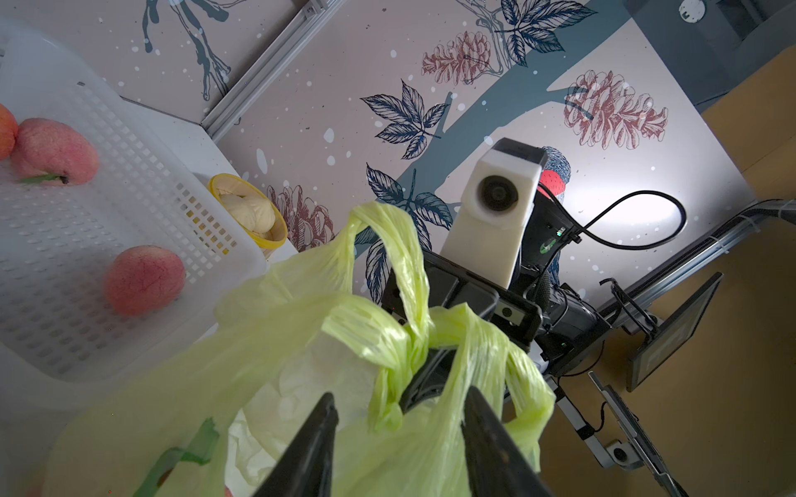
left or right from the jaws to the peach located at (145, 278) ... Left.
gripper tip distance to the white basket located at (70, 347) ... 12.9 inches.
the peach located at (145, 278) approach depth from fingertips ... 6.9 inches.
